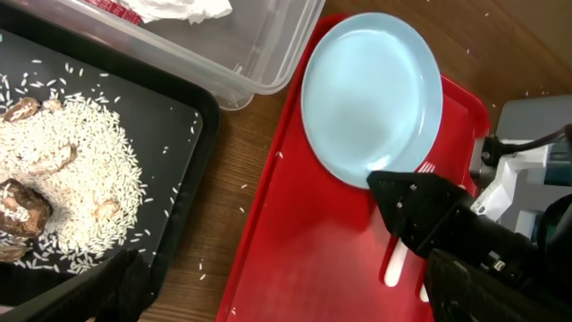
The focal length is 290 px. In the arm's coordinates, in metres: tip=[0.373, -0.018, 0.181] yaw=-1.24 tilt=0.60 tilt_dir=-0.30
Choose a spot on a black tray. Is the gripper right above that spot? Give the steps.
Black tray: pixel (179, 116)
Spot straight below the gripper: (210, 199)
Offset right in the image ≈ -0.030 m
Offset up in the image ≈ 0.077 m
Image right, in the arm's axes = (cos(yaw), sin(yaw)) = (cos(-1.24), sin(-1.24)) = (0.325, -0.946)
Image up, in the arm's axes = (-sin(yaw), cos(yaw)) = (0.946, 0.325)
Move = offset right × image right + offset up × image up = -0.030 × (0.325, -0.946) + 0.077 × (0.946, 0.325) = (0.063, 0.053) m
Goal = tip + move = (0.373, -0.018) + (0.063, 0.053) = (0.436, 0.035) m
Distance to move = √(0.063² + 0.053²) = 0.082 m
Lined up (within 0.02 m)? 0.082 ≥ 0.02, so no
